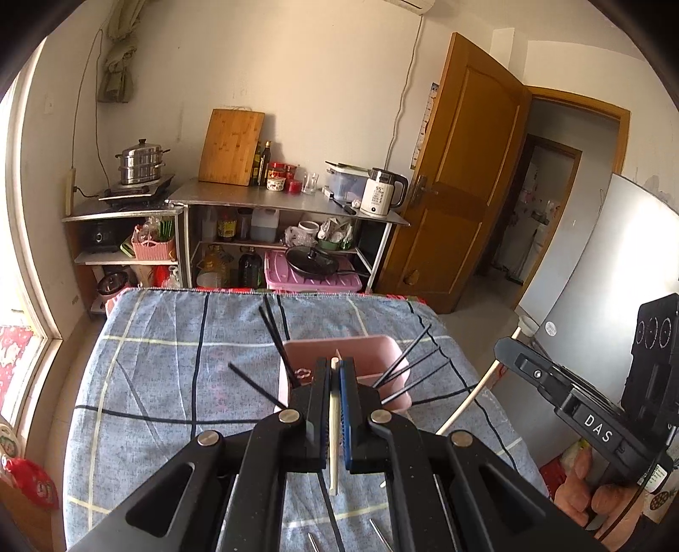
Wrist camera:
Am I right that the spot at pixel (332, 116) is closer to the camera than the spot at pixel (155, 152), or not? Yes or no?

no

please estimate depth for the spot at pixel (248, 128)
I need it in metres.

Close to 1.16 meters.

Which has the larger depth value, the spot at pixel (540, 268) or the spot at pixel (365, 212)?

It's the spot at pixel (540, 268).

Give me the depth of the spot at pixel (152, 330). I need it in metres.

Looks like 0.40 meters.

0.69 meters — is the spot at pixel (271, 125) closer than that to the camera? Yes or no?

no

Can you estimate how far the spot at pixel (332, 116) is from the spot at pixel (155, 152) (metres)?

~1.02 meters

